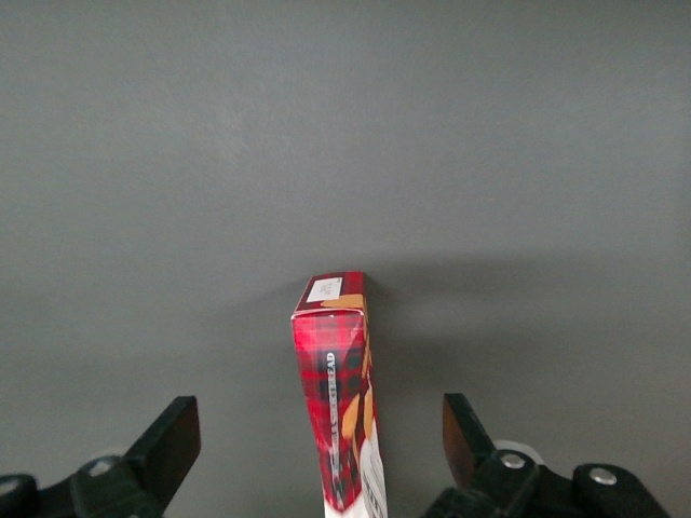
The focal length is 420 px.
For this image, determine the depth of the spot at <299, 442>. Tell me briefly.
Somewhere near 35.8 centimetres.
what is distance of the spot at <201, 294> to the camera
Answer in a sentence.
It's 33.2 centimetres away.
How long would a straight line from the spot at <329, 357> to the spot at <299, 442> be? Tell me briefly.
Around 16.9 centimetres, point to point.
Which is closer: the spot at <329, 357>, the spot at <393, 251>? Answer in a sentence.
That would be the spot at <329, 357>.
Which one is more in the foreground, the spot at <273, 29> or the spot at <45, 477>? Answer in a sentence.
The closer one is the spot at <273, 29>.
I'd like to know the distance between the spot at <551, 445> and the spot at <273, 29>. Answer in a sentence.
I'd say 40.3 centimetres.
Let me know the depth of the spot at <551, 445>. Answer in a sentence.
It's roughly 36.2 centimetres from the lens.
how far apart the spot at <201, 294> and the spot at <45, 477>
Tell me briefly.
21.9 centimetres
